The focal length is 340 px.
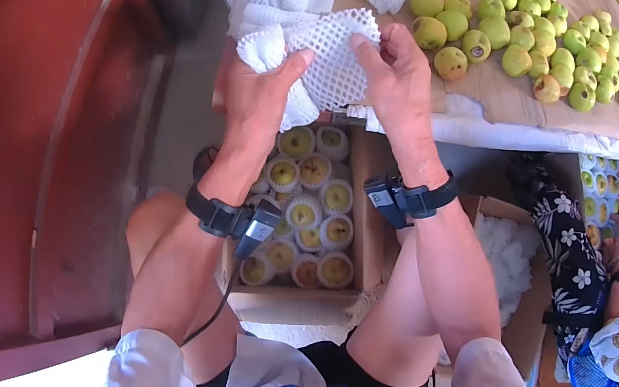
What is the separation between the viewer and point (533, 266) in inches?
27.43

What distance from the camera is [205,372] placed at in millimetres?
418

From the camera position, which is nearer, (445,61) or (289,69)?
(289,69)

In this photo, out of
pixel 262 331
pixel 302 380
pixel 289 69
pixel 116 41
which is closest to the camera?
pixel 289 69

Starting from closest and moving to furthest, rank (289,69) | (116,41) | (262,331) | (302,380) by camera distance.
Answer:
(289,69), (302,380), (116,41), (262,331)

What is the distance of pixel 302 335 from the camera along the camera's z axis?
824 mm

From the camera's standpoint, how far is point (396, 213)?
387mm

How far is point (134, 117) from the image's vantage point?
0.831 meters

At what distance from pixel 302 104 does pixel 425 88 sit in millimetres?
135

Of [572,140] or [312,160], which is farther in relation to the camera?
[312,160]

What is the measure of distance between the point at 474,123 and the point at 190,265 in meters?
0.473

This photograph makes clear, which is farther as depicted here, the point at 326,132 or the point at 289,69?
the point at 326,132

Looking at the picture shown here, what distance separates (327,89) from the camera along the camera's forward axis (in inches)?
14.34

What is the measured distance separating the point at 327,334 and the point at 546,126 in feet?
2.309

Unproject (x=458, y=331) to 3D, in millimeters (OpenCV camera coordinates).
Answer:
(173, 164, 342)

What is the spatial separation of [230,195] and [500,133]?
0.460m

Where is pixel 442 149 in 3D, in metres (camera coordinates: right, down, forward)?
(0.363, -0.117, 0.859)

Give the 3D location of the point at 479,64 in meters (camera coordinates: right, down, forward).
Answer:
(0.314, -0.233, 0.529)

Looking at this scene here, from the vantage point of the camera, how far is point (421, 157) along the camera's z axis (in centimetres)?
31.5

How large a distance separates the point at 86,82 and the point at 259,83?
0.508 meters

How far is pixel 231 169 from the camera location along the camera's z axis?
320 millimetres

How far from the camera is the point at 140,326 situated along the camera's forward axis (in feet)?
1.035

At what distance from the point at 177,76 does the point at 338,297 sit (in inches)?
31.41
